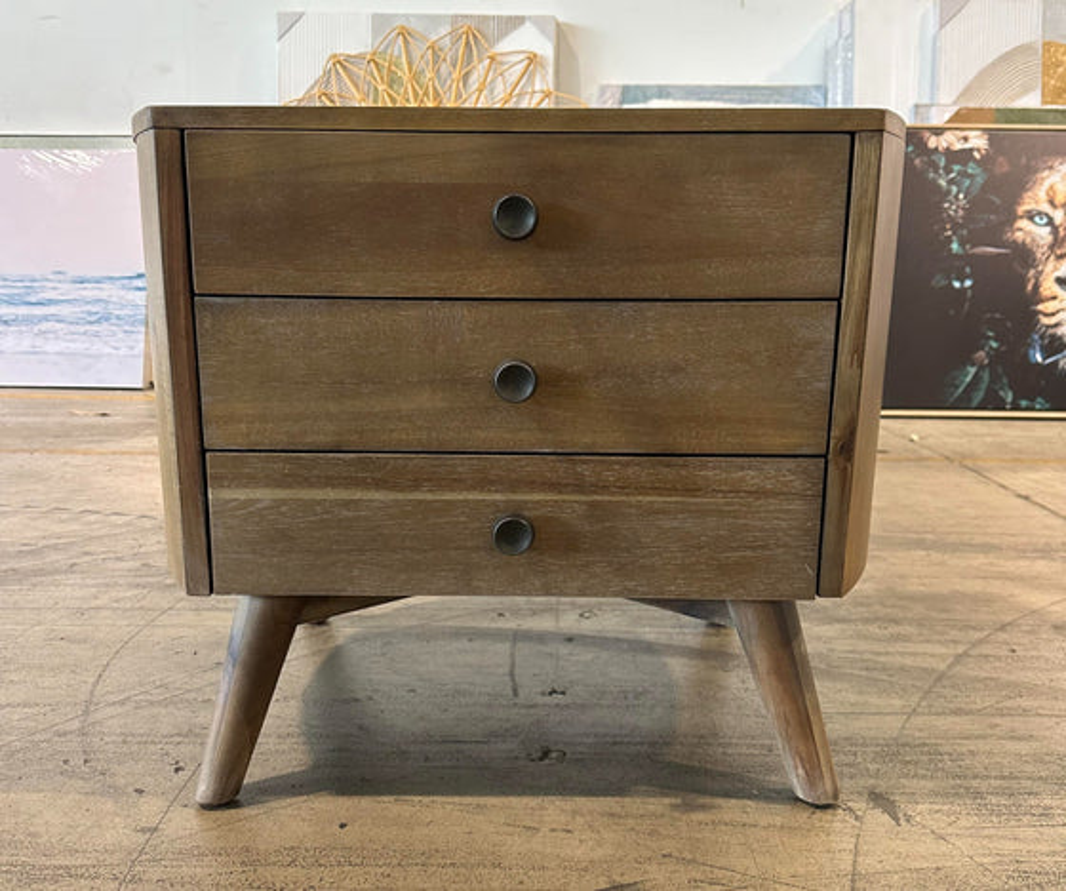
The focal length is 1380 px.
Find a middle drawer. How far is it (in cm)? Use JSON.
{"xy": [545, 349], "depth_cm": 104.1}
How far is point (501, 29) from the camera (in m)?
3.104
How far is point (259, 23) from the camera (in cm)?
319.4
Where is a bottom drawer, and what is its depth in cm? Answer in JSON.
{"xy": [556, 505], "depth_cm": 106.4}
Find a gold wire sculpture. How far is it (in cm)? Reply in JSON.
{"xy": [434, 75], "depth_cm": 308.8}
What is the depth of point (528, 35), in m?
3.102
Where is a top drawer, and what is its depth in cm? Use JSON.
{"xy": [570, 187], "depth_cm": 101.9}
